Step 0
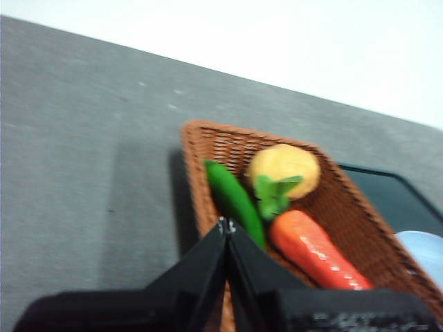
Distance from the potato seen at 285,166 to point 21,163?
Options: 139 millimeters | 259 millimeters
259 millimeters
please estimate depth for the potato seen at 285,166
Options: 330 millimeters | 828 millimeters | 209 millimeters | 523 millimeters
330 millimeters
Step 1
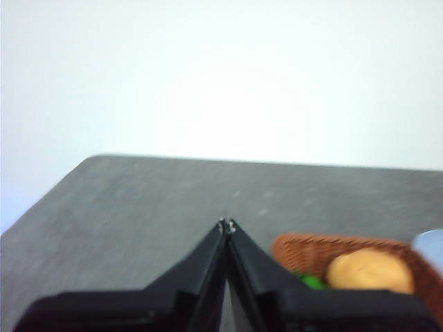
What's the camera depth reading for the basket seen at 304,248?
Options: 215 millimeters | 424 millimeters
424 millimeters
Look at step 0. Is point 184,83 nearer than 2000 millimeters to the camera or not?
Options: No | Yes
Yes
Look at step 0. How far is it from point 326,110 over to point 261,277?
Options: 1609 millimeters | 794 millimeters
794 millimeters
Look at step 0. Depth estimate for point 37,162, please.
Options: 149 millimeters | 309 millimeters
309 millimeters
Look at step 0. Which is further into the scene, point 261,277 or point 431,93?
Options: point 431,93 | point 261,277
point 431,93
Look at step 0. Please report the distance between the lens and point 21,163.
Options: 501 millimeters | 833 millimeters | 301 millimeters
301 millimeters
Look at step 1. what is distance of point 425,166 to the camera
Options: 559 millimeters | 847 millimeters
847 millimeters
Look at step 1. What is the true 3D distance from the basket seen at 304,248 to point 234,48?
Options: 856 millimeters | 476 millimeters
476 millimeters
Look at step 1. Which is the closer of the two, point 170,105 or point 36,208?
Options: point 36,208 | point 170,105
point 36,208
